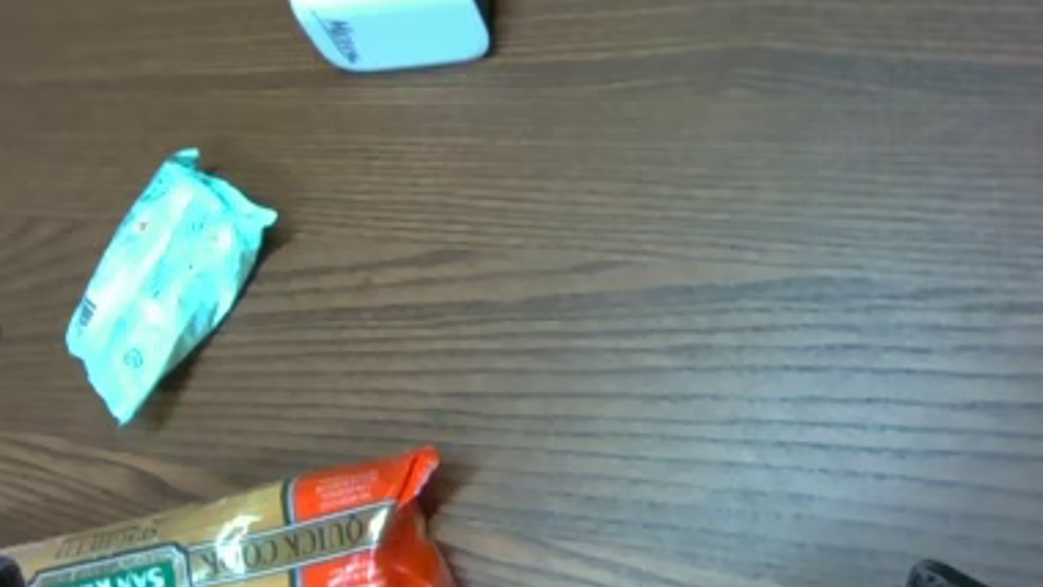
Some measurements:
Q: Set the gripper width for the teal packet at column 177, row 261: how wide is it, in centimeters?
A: Probably around 6.9 cm.
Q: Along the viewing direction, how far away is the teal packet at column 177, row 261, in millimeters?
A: Around 439 mm.
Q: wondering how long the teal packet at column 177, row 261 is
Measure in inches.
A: Around 4.8 in, longest side.
